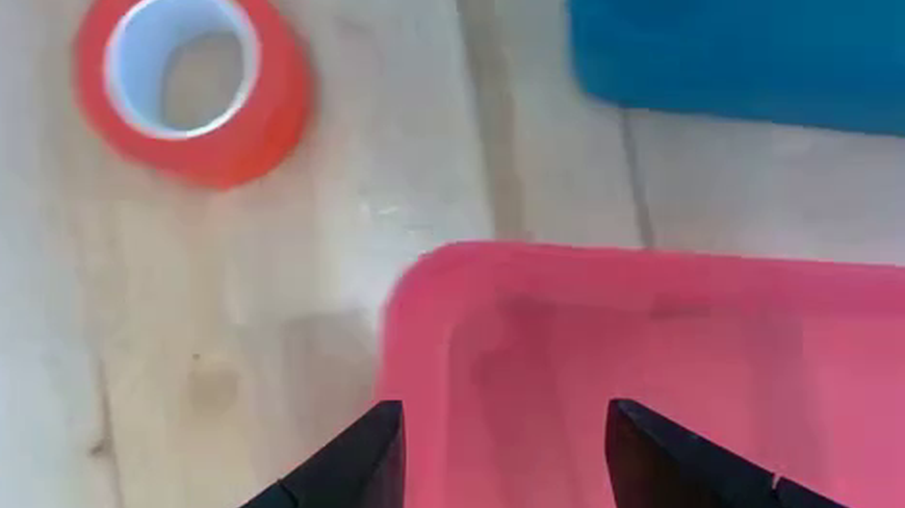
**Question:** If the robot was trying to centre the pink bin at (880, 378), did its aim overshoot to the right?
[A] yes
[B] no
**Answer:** B

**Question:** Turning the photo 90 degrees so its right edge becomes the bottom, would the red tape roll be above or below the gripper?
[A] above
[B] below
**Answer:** A

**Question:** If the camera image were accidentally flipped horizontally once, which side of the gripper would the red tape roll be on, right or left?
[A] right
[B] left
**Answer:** A

